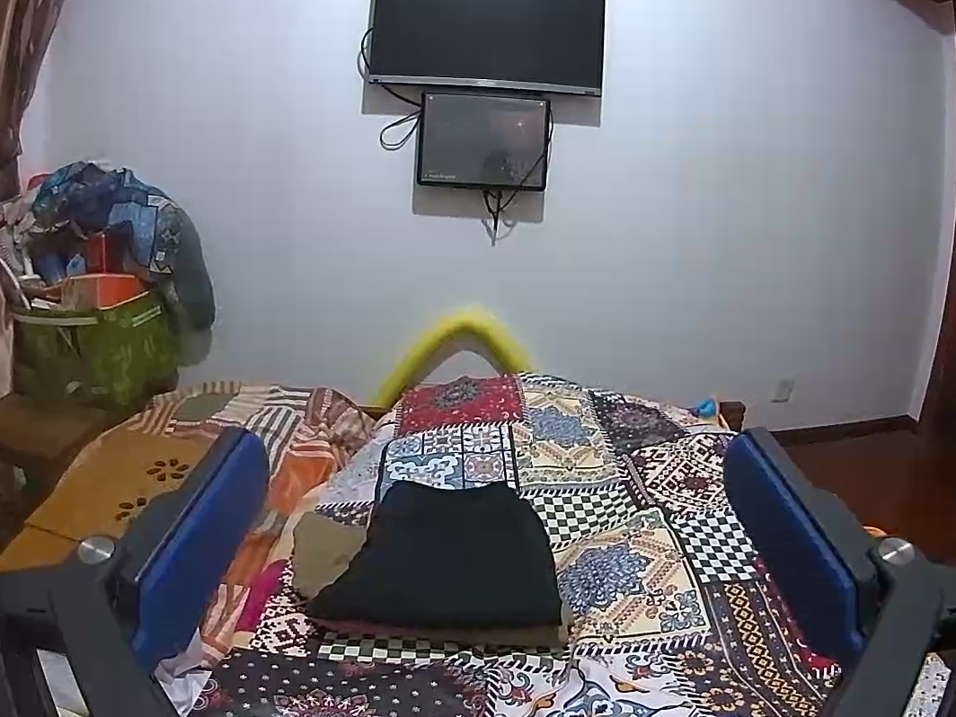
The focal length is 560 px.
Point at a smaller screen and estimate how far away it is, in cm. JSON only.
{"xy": [483, 141], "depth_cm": 164.5}
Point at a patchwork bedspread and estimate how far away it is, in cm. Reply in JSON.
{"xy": [637, 712], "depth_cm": 36.1}
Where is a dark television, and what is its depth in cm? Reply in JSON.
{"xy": [489, 25], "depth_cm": 158.4}
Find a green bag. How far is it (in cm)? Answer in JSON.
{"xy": [95, 340], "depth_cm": 127.8}
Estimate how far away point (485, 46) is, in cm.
159.4
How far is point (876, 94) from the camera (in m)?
1.785
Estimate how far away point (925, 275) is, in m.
1.952
